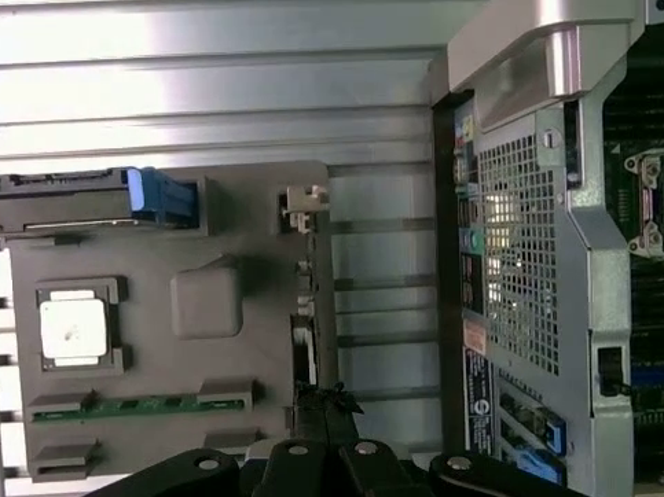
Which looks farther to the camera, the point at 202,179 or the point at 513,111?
the point at 202,179

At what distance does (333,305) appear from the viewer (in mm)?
376

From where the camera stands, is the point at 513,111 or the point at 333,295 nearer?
the point at 513,111

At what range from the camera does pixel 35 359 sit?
0.351 metres

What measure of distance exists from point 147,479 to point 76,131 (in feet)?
1.071

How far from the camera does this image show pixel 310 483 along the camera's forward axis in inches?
3.71

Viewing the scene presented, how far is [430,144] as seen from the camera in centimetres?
38.1

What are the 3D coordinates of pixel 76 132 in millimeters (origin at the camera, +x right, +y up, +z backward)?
(-176, 80, -360)

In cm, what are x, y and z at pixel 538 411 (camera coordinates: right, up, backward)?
(9.9, -7.8, -26.7)

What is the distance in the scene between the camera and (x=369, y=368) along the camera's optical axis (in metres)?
0.385

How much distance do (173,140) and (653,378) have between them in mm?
367

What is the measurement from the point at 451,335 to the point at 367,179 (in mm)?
121

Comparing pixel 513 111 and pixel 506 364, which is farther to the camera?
pixel 506 364

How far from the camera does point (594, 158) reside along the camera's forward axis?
232 millimetres

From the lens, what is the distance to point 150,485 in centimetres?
9.2

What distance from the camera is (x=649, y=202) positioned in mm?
374

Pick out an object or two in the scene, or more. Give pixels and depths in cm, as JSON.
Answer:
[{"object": "gpu", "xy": [301, 202], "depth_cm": 25.0}]

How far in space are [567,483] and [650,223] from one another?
21.2cm
